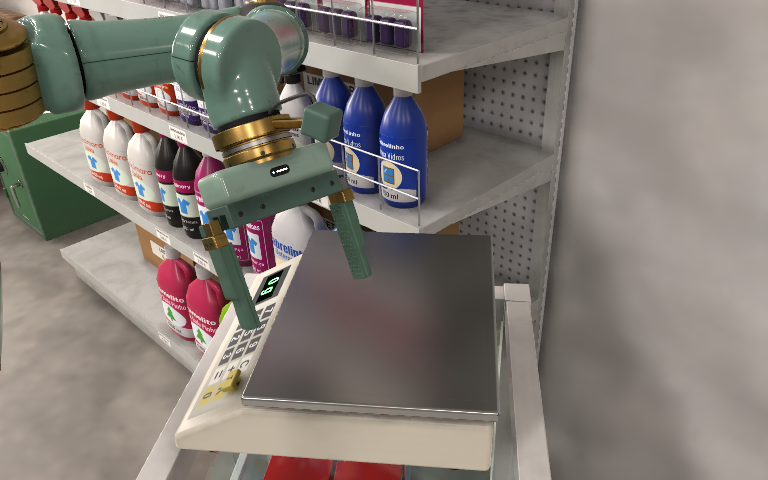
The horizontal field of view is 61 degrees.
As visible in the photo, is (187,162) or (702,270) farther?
(187,162)

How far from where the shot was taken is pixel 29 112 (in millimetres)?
695

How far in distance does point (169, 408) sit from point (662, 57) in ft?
5.752

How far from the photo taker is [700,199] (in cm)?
120.2

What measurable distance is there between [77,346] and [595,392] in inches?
72.27

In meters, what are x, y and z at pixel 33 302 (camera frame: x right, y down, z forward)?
(-1.426, 0.254, 2.655)

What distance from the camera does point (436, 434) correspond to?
0.691 metres

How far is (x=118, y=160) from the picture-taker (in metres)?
1.959

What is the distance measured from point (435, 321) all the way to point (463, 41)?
508 millimetres

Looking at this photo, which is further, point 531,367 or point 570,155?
point 570,155

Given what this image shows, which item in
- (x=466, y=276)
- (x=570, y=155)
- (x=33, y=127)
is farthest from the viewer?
(x=33, y=127)

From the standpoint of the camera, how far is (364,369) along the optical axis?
715 mm

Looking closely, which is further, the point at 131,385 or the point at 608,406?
the point at 131,385

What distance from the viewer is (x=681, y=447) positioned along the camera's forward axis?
145.0 cm

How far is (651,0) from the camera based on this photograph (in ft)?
3.698

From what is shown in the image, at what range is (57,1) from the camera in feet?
6.176

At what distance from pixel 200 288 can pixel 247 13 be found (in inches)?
51.40

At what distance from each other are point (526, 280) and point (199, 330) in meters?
1.047

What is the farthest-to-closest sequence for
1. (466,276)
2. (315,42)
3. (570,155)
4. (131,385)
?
(131,385), (570,155), (315,42), (466,276)

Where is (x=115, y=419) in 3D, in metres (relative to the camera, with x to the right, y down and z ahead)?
(-0.854, 0.571, 2.076)

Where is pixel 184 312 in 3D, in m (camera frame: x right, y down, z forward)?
(-0.640, 0.232, 2.093)

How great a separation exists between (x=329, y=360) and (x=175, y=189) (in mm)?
1164

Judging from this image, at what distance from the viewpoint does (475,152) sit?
135.0 centimetres
